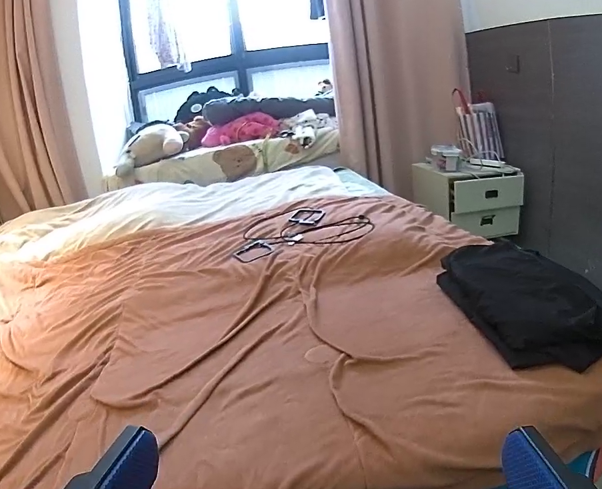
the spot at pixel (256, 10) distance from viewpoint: 73.8 in
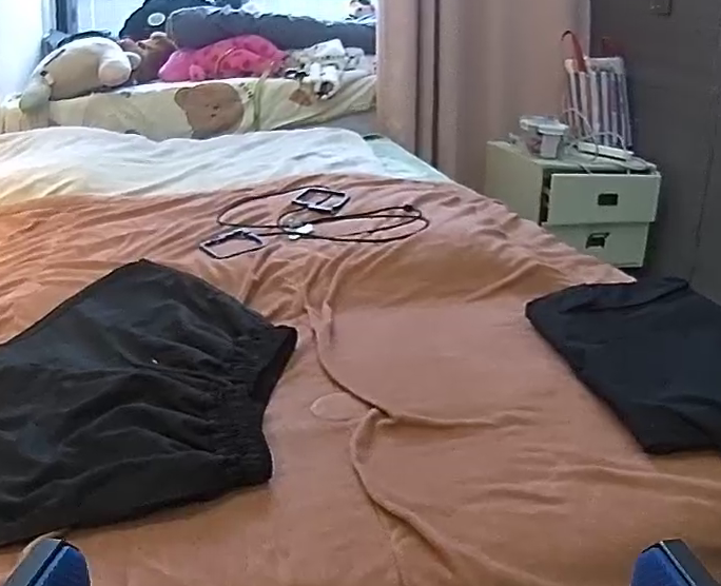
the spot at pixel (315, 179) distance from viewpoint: 42.8 in
